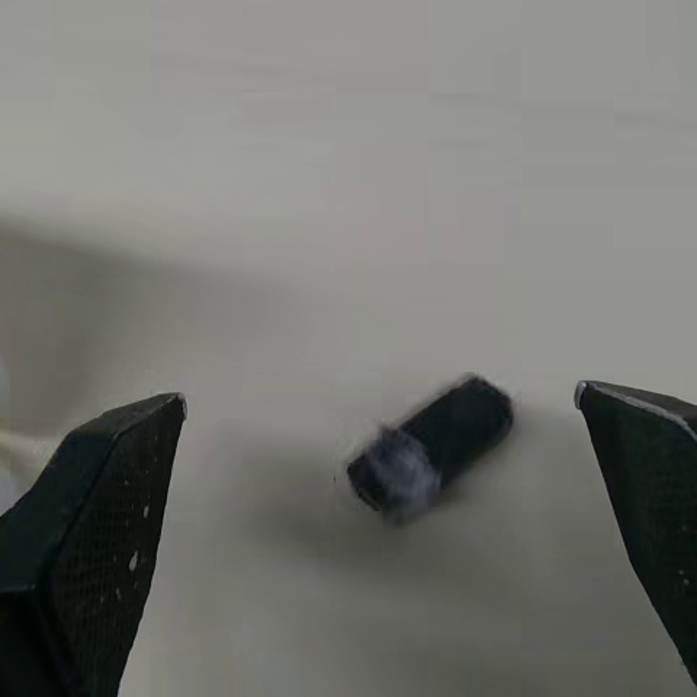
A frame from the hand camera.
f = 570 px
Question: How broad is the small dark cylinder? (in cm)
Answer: 1.7

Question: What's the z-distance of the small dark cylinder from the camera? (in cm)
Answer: 12.2

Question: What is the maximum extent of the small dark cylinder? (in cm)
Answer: 3.8

